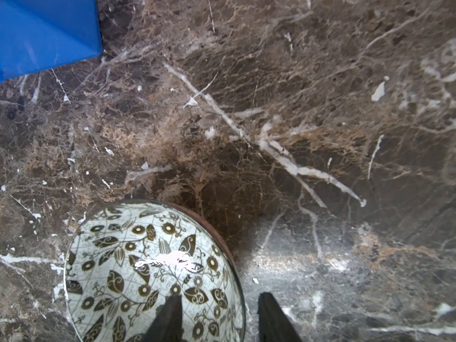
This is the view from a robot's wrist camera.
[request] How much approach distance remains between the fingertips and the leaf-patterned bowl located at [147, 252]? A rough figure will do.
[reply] 0.07m.
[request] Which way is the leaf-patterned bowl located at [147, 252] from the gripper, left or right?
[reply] Left.
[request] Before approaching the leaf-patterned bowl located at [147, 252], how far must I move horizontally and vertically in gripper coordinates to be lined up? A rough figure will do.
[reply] 0.06m left, then 0.04m down.
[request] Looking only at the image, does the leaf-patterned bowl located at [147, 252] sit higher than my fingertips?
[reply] Yes.
